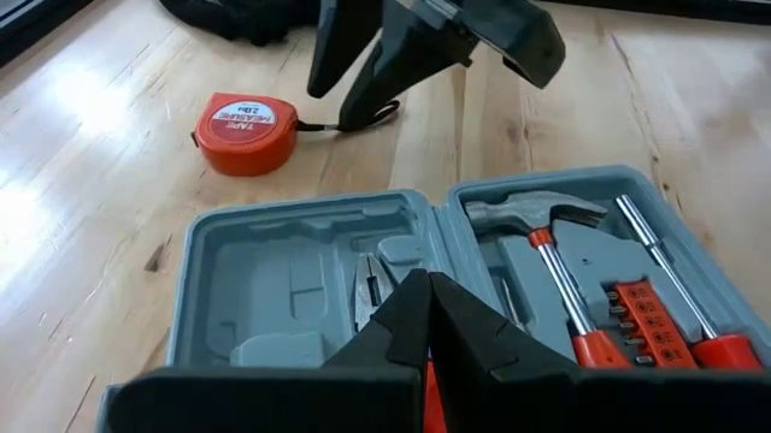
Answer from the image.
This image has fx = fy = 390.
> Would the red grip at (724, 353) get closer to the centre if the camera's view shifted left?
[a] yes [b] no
b
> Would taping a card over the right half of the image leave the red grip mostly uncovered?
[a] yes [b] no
b
